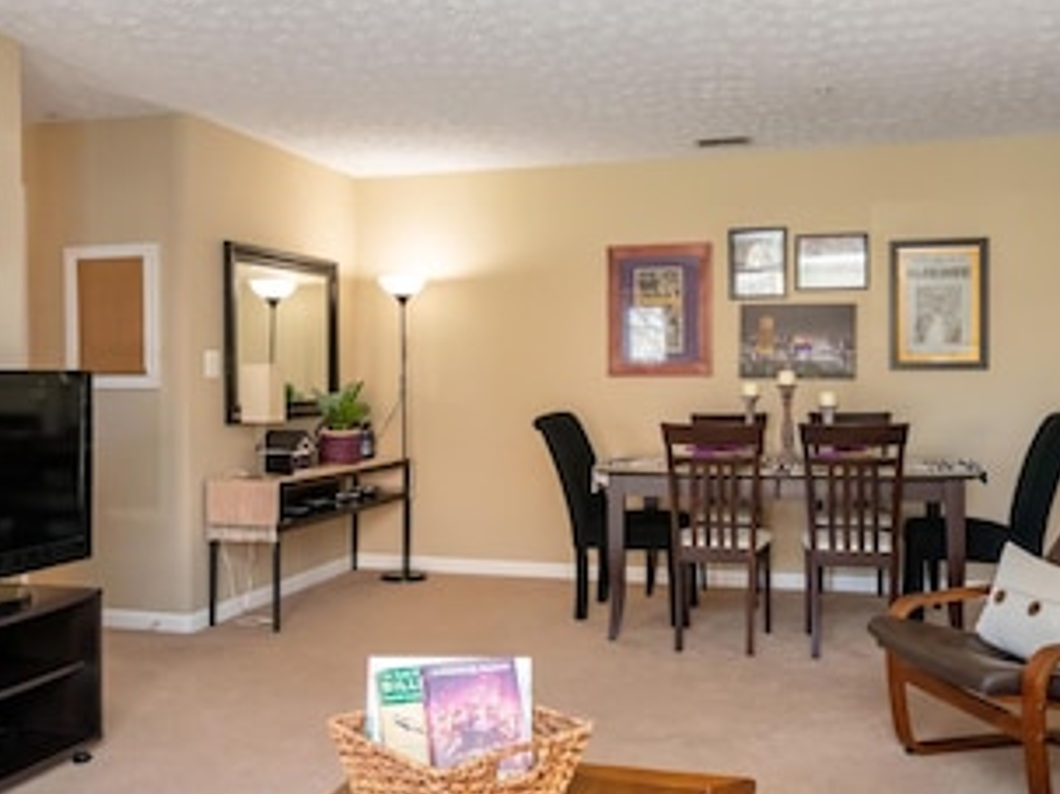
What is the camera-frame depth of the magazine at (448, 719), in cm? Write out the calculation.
Opposite edges: (364, 711), (533, 711)
True size parallel to the image plane ≈ 28.1 cm
Size in the image = 533 - 364 = 169 px
Focal length ≈ 1030 px
Distance = focal length · true size / size in the image = 1030 · 28.1 / 169 = 171.3 cm
